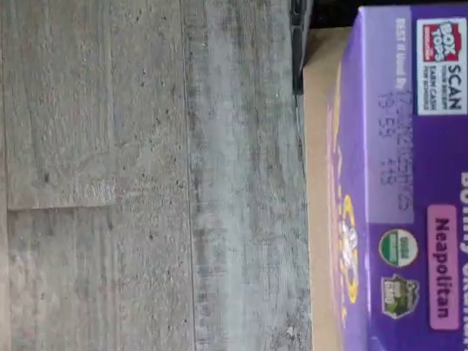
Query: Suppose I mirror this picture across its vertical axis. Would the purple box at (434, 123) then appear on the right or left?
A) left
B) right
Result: A
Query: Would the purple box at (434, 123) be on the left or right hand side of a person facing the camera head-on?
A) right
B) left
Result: B
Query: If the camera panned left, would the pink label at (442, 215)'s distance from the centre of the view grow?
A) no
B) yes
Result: B
